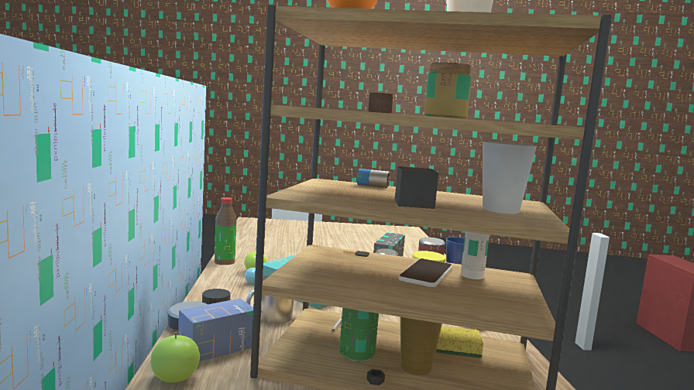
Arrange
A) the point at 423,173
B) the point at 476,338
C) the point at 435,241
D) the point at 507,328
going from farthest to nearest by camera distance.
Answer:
the point at 435,241, the point at 476,338, the point at 423,173, the point at 507,328

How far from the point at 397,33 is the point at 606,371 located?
208.9 centimetres

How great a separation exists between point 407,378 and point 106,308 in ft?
2.17

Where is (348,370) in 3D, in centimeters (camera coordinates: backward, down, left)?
(-85.2, 29.9, -0.3)

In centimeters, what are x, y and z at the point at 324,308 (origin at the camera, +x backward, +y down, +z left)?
(-115.7, 26.3, 5.1)

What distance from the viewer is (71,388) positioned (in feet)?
3.03

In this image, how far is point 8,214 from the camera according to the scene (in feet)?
2.27

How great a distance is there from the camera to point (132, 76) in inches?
45.00

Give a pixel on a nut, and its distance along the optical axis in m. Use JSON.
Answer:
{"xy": [376, 377], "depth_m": 0.810}

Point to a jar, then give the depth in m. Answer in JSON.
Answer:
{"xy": [448, 90], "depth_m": 0.886}

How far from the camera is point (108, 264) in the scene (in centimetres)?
106.3

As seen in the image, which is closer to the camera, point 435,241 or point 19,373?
point 19,373

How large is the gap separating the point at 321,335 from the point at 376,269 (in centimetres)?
17.3

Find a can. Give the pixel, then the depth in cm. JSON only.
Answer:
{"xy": [358, 335], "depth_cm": 87.1}

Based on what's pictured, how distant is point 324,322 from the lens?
1040 millimetres

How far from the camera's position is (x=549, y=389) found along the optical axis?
727 mm

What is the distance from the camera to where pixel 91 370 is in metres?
1.01

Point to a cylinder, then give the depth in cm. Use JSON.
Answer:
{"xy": [380, 102], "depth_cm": 76.8}

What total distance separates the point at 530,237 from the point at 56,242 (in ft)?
2.48

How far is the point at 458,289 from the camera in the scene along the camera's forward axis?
86.8 cm

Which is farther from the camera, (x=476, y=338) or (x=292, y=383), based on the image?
(x=476, y=338)
